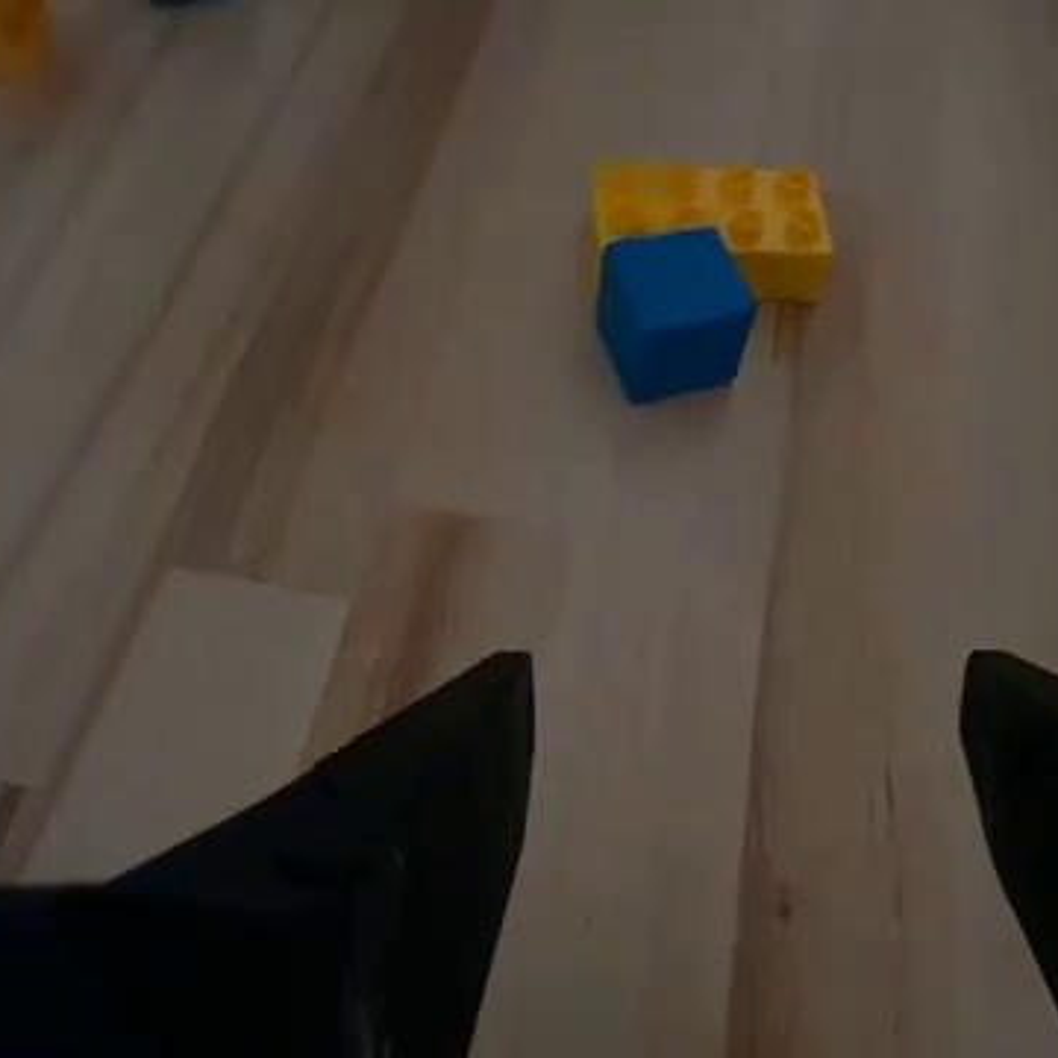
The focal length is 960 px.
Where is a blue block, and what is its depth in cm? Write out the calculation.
Position in the image: (674, 310)
Edges: (658, 236), (694, 393)
Span in pixels = √((694 − 658)² + (393 − 236)²) = 161 px
Physical span ≈ 4.0 cm
Distance from the camera = focal length × physical span ÷ span in pixels = 960 × 4.0 ÷ 161 = 23.9 cm
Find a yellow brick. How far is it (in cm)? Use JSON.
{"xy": [721, 216], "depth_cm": 25.7}
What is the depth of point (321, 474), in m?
0.226
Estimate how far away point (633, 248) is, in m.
0.233
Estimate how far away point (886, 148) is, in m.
0.310
